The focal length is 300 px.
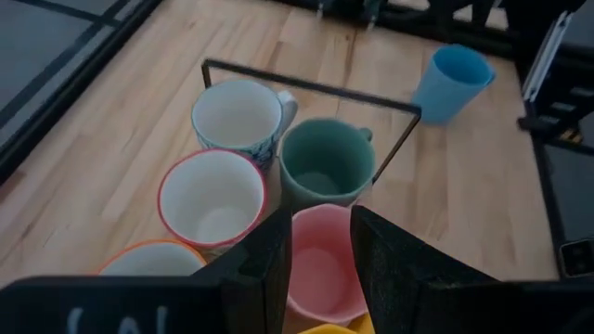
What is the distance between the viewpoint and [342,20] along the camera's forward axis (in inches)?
24.57

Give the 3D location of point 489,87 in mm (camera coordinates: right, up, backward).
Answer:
(365, 158, -572)

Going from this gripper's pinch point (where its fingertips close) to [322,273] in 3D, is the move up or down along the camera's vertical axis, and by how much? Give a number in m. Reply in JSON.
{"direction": "down", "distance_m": 0.090}

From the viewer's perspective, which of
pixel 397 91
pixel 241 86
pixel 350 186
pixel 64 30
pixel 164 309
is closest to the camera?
pixel 164 309

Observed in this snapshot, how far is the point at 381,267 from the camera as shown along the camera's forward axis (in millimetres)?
78

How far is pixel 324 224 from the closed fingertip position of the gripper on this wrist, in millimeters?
159

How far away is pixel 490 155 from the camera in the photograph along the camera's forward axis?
48.5 centimetres

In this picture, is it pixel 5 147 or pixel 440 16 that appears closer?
pixel 5 147

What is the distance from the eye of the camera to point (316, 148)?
0.328 metres

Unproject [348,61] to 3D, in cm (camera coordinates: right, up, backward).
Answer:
(9.2, 20.3, -56.1)

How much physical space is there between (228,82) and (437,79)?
310 millimetres

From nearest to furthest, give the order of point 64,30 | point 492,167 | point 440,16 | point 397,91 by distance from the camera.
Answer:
point 492,167, point 397,91, point 440,16, point 64,30

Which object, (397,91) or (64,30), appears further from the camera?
(64,30)

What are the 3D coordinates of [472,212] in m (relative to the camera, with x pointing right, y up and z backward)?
(0.248, -0.061, -0.427)

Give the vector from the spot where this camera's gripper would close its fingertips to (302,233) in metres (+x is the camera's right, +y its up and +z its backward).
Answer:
(-0.008, -0.036, -0.153)

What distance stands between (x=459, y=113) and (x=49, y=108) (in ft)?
2.117

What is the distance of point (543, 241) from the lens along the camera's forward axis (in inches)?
16.37

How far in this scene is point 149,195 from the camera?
388 mm

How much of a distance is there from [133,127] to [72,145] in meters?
0.080

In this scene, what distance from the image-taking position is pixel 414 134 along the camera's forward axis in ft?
1.603

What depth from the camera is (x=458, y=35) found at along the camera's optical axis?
61.9cm

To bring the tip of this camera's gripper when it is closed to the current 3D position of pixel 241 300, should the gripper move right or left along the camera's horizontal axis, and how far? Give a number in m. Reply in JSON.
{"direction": "left", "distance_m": 0.018}

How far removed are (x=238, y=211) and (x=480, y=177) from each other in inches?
14.61

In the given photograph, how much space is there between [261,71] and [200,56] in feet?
1.034

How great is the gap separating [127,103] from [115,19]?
6.204 feet

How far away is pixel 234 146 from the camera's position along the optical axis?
0.271 metres

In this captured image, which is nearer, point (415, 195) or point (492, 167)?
point (415, 195)
